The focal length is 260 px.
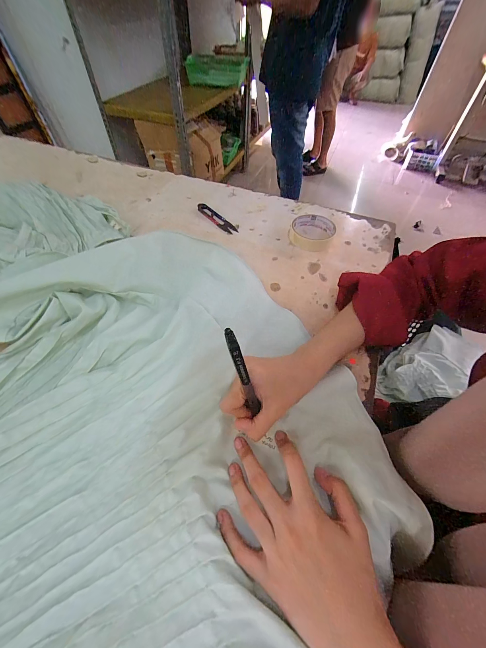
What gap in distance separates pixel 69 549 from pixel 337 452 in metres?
0.258

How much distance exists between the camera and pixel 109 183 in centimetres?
59.5

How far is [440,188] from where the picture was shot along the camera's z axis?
2.089 metres

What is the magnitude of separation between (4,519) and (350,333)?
1.283 feet

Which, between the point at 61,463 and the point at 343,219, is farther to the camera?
the point at 343,219

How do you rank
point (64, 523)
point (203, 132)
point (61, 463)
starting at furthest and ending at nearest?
point (203, 132) → point (61, 463) → point (64, 523)

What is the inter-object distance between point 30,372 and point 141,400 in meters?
0.142

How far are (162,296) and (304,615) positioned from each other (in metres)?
0.361

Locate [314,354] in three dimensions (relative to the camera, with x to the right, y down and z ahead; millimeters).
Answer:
(80, 34, 288)

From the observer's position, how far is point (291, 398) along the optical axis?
0.270 metres

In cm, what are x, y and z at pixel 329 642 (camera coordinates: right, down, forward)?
(6.0, 22.0, 17.7)

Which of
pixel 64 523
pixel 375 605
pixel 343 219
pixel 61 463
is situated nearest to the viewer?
pixel 375 605

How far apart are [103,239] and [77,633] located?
457 millimetres

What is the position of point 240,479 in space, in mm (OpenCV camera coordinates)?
(-2, 149, 246)

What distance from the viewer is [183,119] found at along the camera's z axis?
1282 millimetres

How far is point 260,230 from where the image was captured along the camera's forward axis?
0.504m

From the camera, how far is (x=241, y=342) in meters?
0.340

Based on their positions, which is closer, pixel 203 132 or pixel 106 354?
pixel 106 354

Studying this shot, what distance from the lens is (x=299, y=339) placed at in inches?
13.98

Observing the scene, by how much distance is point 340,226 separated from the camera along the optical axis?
51.8cm

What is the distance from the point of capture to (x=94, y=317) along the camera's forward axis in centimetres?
33.9

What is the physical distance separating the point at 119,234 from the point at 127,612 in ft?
1.590

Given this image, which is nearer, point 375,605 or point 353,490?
point 375,605
